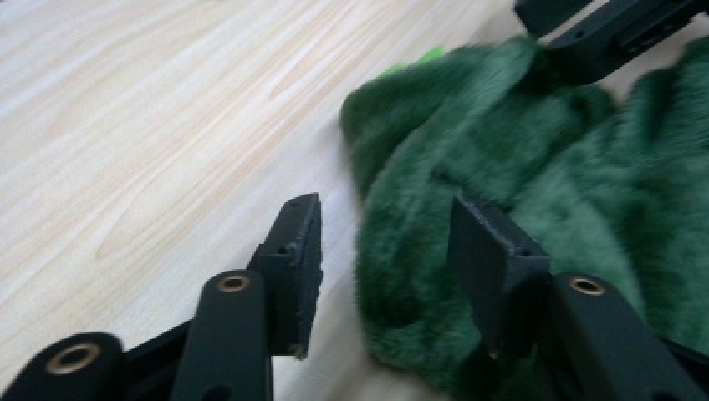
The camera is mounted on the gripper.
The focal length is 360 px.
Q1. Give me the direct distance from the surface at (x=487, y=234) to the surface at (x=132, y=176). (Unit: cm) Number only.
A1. 14.7

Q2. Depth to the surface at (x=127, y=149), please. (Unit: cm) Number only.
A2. 16.2

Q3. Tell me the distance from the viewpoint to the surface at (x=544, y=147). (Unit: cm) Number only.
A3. 14.6

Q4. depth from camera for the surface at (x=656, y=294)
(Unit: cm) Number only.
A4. 9.3

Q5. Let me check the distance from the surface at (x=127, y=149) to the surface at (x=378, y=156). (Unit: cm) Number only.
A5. 11.5

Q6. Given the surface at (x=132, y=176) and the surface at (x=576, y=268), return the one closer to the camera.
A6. surface at (x=576, y=268)

